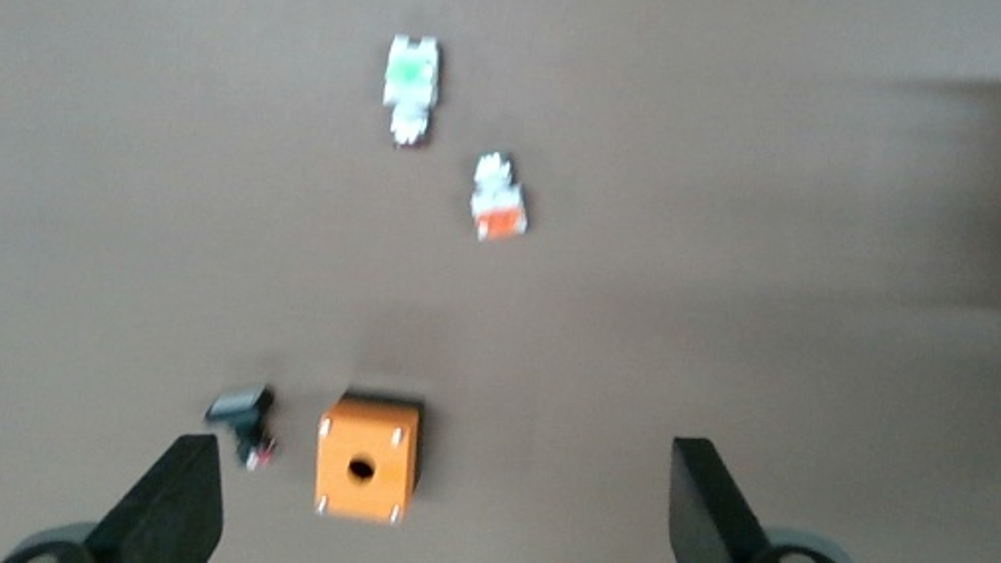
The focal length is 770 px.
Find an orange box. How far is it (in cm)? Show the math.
Position in the image: (366, 435)
Edges: (360, 519), (375, 395)
Span in pixels = √((375 − 360)² + (519 − 395)²) = 125 px
Actual span ≈ 9.5 cm
Distance from the camera = focal length × actual span ÷ span in pixels = 770 × 9.5 ÷ 125 = 58.5 cm
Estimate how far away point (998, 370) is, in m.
0.586
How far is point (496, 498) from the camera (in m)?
0.647
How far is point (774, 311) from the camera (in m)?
0.602
